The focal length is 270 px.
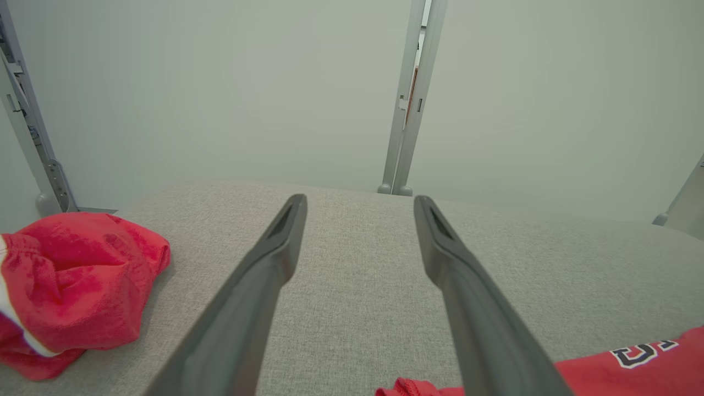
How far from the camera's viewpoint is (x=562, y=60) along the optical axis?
675mm

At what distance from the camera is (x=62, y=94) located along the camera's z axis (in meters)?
0.693

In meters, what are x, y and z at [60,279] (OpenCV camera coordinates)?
(-0.201, 0.063, 0.174)

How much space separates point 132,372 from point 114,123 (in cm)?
80.7

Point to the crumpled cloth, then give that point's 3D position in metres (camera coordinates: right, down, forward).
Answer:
(72, 275), at (-0.200, 0.063, 0.183)

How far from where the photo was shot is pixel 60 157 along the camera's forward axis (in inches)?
30.38

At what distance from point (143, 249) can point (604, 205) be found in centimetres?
121.8

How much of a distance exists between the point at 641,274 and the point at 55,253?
648 mm

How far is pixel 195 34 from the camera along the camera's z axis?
64.6 centimetres

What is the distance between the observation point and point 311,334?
0.232 m

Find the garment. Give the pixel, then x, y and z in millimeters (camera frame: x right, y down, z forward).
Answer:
(633, 362), at (242, 150, 213)

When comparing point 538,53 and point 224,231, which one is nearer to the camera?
point 224,231

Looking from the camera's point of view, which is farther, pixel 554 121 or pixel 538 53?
pixel 554 121

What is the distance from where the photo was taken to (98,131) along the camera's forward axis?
74.3 centimetres

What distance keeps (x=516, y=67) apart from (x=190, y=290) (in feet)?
2.735

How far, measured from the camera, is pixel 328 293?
0.269 meters

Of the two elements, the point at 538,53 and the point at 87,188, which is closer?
the point at 538,53

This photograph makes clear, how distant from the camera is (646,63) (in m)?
0.673

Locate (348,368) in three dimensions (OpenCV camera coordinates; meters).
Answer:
(-0.002, 0.143, 0.211)
